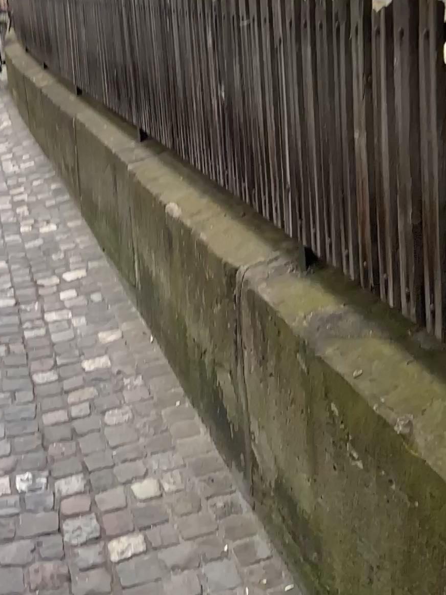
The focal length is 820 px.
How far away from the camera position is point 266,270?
2.07m

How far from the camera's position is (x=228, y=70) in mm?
2243

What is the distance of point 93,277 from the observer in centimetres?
397

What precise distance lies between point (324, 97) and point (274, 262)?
1.77 ft

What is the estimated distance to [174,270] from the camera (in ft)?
9.05

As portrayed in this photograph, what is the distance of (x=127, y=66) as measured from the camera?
3.46 metres

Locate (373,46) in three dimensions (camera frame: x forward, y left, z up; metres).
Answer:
(1.45, -0.27, 0.45)

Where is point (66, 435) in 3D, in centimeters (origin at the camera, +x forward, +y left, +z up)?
(273, 51, -45)

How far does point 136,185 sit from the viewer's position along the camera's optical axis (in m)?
3.26

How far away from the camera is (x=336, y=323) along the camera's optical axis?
174 cm

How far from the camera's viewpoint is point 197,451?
2.60 metres

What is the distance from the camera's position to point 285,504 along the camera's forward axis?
2051 millimetres

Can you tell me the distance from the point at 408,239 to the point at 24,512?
1459 mm

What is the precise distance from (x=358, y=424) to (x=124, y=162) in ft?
7.38

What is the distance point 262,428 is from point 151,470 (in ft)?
1.79

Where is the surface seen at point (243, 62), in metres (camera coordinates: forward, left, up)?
(2.12, -0.05, 0.62)
